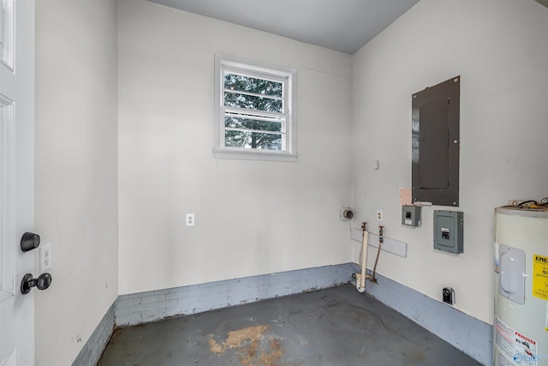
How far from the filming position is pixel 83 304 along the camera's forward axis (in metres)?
1.44

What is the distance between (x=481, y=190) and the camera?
165 cm

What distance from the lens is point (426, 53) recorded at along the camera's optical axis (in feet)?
6.67

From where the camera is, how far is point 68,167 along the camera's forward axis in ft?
4.23

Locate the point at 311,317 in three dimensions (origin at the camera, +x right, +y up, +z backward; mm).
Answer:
(356, -1287, -2160)

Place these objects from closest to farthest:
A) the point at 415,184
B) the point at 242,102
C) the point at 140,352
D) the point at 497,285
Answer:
the point at 497,285, the point at 140,352, the point at 415,184, the point at 242,102

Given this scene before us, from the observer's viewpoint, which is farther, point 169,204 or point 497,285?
point 169,204

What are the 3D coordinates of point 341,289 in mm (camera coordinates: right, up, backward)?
(817, -1291, -2744)

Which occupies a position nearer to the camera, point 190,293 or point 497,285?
point 497,285

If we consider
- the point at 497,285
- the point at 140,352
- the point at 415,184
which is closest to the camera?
the point at 497,285

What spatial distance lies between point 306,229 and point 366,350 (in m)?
1.24

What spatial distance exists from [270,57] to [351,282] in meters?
2.88

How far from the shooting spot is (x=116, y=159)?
6.48 ft

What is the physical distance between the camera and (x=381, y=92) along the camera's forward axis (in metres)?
2.50

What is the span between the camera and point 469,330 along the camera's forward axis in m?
1.69

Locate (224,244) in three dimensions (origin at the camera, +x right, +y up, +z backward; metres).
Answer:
(-0.51, -0.64, -2.34)

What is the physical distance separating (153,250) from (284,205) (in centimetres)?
139

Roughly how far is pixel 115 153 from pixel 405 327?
2987 millimetres

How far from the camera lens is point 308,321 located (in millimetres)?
2092

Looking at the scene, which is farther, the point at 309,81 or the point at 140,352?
the point at 309,81

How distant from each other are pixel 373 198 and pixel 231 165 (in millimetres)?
1641

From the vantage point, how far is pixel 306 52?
270 centimetres

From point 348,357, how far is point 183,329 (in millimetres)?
1382
